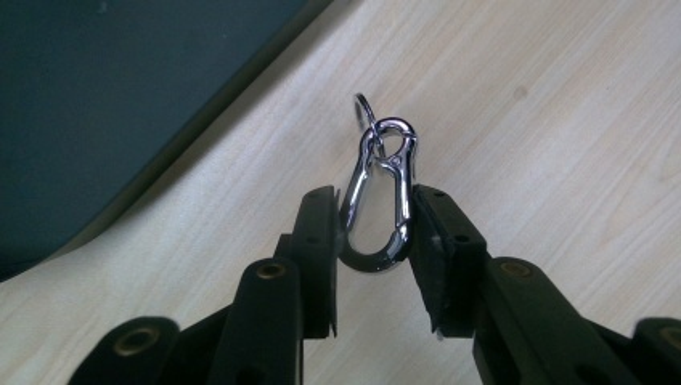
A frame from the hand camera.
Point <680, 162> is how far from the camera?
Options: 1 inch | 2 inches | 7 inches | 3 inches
7 inches
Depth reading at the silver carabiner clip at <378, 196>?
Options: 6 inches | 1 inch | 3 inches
6 inches
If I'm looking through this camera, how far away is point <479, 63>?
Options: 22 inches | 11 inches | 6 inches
6 inches
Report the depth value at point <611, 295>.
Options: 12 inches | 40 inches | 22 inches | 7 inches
7 inches
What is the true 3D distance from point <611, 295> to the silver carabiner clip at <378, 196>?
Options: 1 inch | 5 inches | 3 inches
5 inches
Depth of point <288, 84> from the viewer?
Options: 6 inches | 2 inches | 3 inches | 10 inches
6 inches
